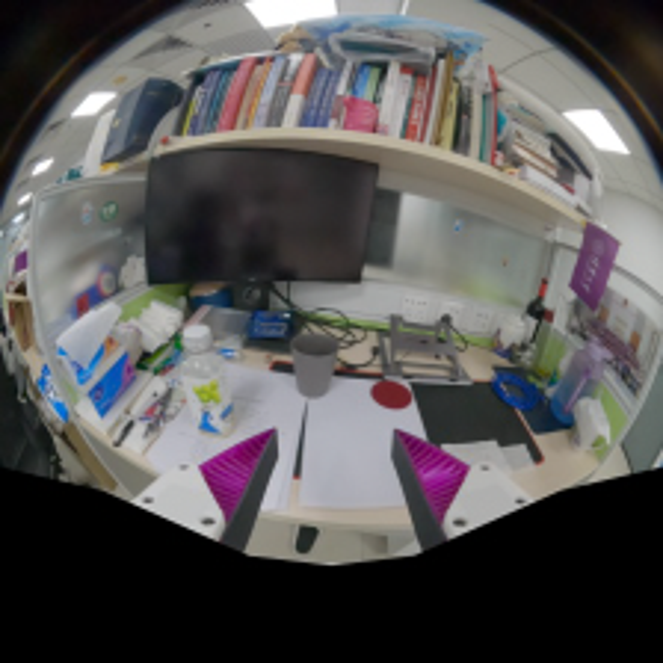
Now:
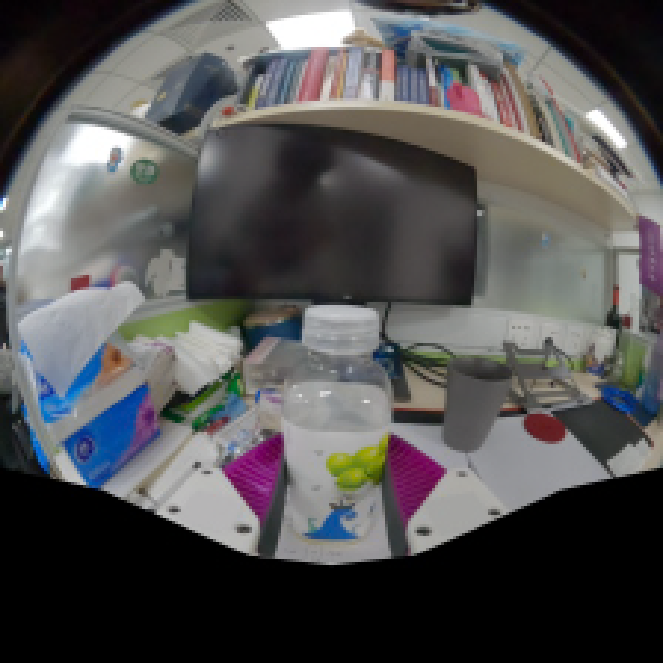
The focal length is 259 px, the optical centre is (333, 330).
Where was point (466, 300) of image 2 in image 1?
[357, 279]
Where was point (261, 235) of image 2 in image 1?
[192, 239]
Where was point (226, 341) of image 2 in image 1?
[172, 315]
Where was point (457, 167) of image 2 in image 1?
[358, 166]
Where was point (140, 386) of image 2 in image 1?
[123, 354]
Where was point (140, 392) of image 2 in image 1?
[124, 357]
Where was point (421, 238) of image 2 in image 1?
[313, 232]
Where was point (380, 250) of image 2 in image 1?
[277, 244]
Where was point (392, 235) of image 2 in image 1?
[287, 232]
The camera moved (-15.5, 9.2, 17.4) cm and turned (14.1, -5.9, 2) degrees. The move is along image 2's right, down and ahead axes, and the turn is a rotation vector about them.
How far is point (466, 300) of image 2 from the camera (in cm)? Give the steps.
Match in image 1: (357, 279)
Lens distortion: too large to triangulate
Depth ~ 49.3 cm
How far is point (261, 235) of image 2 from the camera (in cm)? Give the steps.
Match in image 1: (192, 239)
Lens distortion: too large to triangulate
Depth ~ 39.5 cm
